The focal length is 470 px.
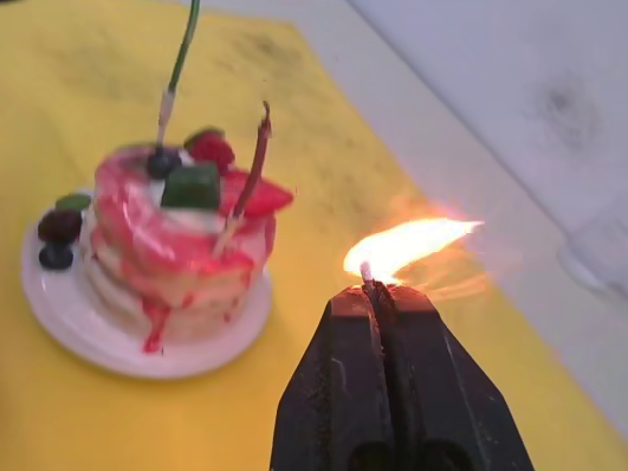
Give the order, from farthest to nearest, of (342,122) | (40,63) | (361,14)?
(361,14)
(342,122)
(40,63)

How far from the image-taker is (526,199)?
63.4cm

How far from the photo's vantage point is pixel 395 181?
453 mm

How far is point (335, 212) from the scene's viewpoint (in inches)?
14.56

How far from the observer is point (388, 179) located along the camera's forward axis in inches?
17.67

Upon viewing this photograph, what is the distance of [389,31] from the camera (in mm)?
802

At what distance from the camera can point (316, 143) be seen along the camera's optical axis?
17.00 inches

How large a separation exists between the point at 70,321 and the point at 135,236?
0.059 metres

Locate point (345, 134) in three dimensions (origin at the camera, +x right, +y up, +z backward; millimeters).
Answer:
(34, 104, -472)

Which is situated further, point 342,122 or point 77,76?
point 342,122

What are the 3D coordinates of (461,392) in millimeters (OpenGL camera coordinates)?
(21, -22, -64)

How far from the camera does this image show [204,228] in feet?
0.600

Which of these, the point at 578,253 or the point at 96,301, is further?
the point at 578,253

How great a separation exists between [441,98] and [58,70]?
0.579 metres

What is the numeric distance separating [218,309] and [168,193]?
56 millimetres

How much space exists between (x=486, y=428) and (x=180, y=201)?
15.0cm

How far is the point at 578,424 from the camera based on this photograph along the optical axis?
0.343m

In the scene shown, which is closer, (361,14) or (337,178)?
(337,178)

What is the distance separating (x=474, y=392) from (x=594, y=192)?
63.5 centimetres

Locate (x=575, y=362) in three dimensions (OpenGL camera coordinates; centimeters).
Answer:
(25.1, -12.2, -42.0)

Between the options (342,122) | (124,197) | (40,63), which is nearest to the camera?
(124,197)

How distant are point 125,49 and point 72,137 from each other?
0.441 ft

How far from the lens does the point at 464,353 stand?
0.073 m
